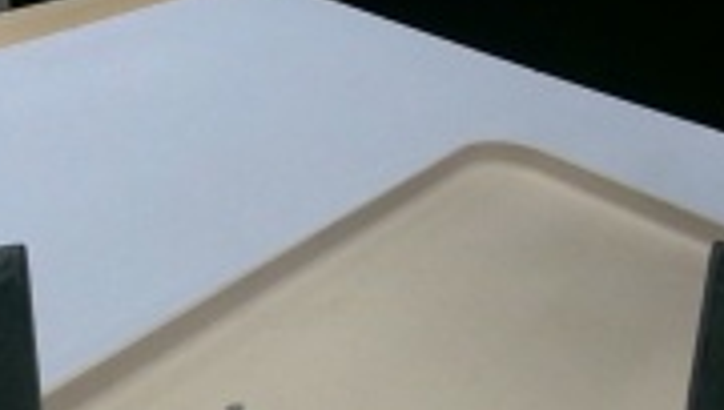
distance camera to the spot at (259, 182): 43.9 cm.
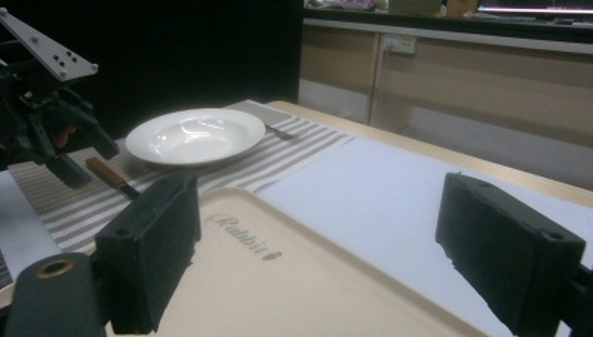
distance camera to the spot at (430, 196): 41.3 cm.
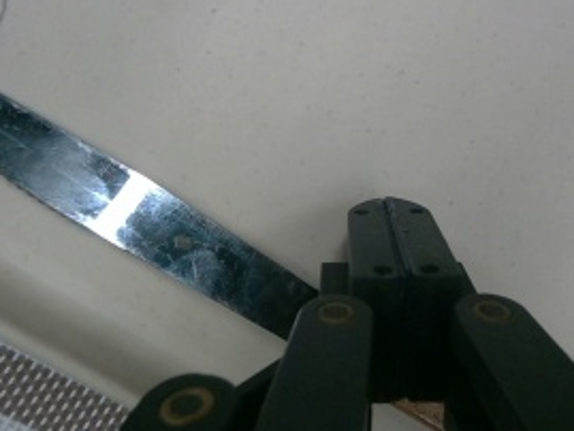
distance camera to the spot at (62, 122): 10.7 cm.
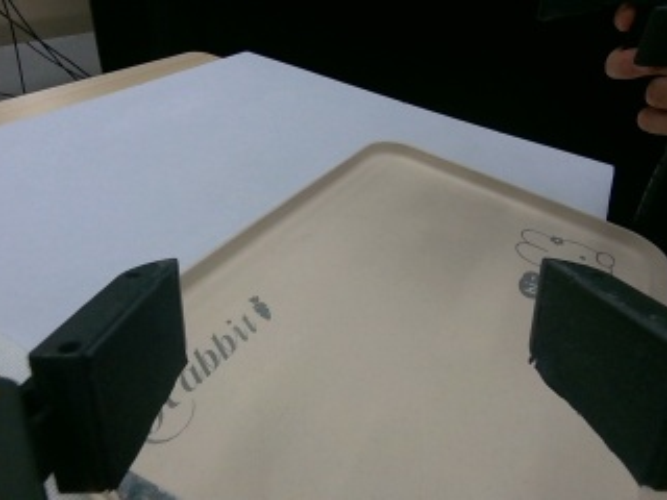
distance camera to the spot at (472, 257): 34.1 cm.
